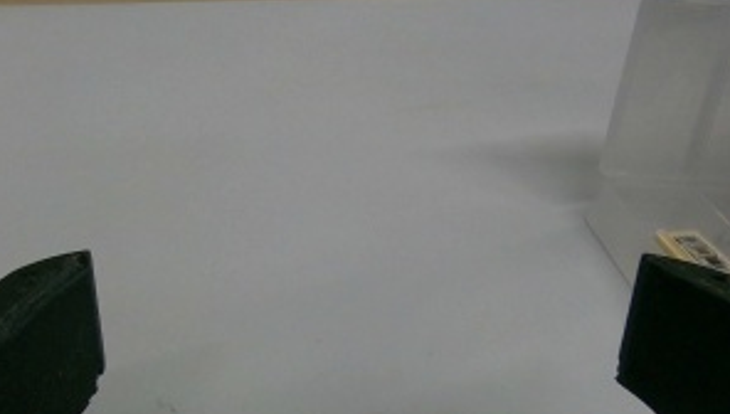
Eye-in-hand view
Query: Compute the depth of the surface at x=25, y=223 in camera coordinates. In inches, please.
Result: It's 7.2 inches away.
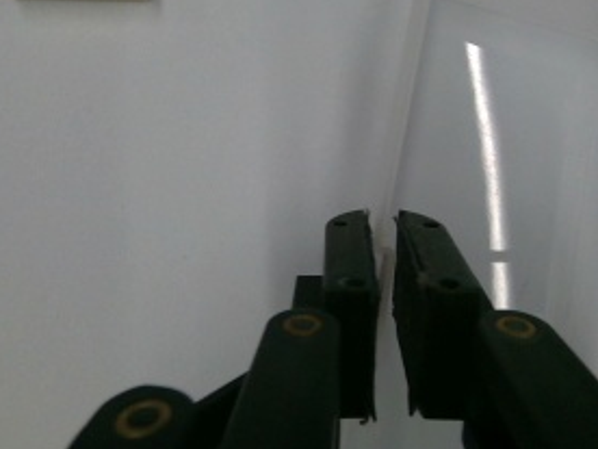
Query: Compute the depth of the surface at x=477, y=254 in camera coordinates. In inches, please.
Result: It's 4.7 inches away.
